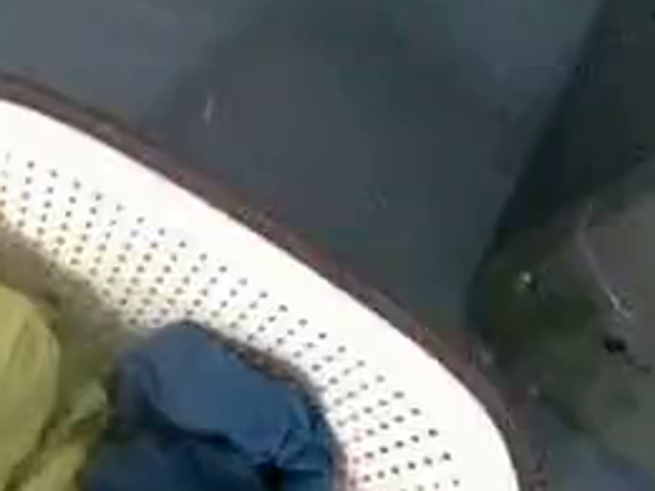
**From this vantage point, how far off is the spot at pixel (555, 159) (millimeters)?**
Close to 725 mm.

**Please give distance of the spot at pixel (36, 477) from the spot at pixel (555, 159). Give it in millimeters.**
About 494 mm, straight-line.

**Estimate the distance between the camera and the spot at pixel (298, 69). Give it in millimeters.**
The camera is 655 mm from the spot at pixel (298, 69).

**depth of the spot at pixel (442, 149)
Give it in millimeters.**
686 mm.

**Please estimate how far the spot at pixel (442, 149) lies from the spot at pixel (323, 270). Give it in millimeters.**
Best guess: 333 mm.

